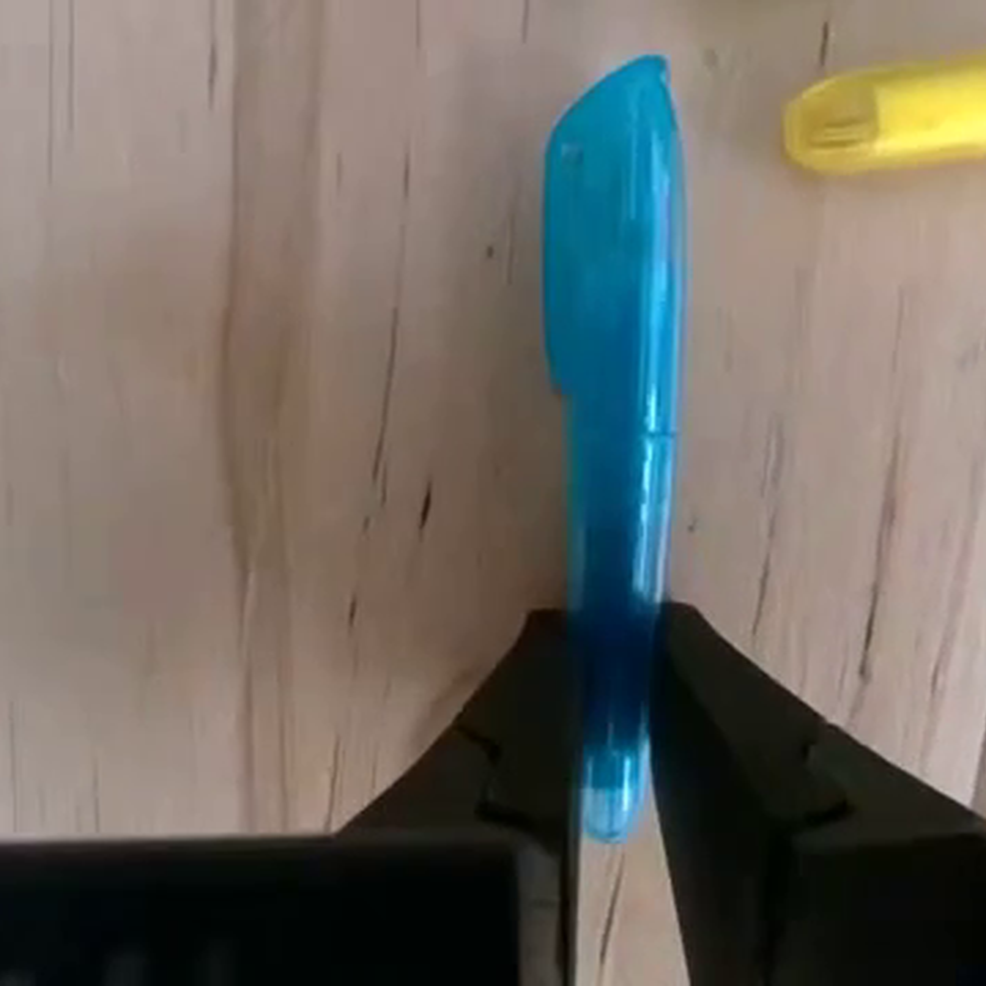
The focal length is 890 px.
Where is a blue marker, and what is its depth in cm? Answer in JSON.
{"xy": [614, 387], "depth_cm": 7.8}
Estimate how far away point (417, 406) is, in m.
0.08
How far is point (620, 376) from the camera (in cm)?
7.8
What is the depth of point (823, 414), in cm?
8.2
